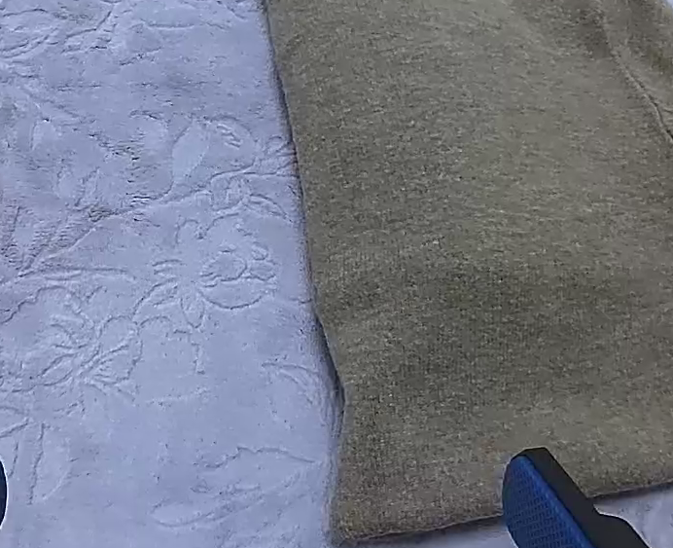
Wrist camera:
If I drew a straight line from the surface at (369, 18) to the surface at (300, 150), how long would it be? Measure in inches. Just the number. 2.5
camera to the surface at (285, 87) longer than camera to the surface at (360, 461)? Yes.
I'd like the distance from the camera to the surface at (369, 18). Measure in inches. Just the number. 9.2
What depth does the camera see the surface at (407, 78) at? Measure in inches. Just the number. 8.9
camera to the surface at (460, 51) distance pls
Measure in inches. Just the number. 9.1
